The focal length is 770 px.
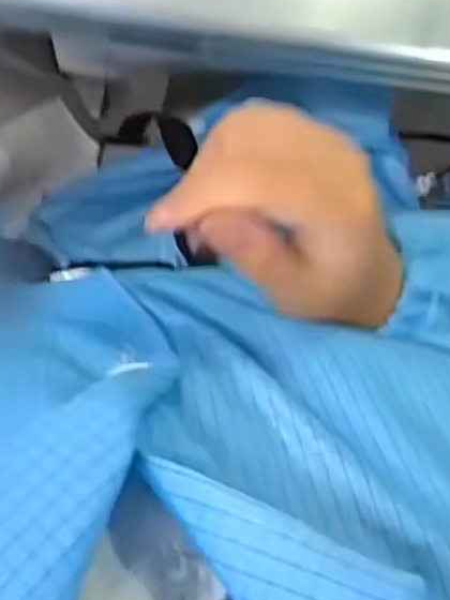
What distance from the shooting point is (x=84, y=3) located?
492 mm

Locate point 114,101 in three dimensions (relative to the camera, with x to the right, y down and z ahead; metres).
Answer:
(-0.081, -0.145, 0.543)

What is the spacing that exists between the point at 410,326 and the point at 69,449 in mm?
169

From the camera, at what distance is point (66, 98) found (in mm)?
541

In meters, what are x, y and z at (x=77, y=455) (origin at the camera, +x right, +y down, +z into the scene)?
(-0.036, 0.036, 0.203)

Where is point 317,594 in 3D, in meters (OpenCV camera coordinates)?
(0.021, 0.064, 0.193)

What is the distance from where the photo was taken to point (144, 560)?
0.729ft

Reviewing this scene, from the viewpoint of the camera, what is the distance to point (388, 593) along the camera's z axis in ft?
0.63

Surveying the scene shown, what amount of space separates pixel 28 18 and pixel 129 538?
384mm

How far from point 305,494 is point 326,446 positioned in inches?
0.67

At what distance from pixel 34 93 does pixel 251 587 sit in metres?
0.43

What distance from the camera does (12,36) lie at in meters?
0.52

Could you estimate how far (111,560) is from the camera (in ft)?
0.71

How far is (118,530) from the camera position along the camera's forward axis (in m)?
0.22

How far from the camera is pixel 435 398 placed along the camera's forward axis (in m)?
0.28

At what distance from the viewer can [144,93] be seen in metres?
0.55

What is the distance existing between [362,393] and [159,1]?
0.33 meters
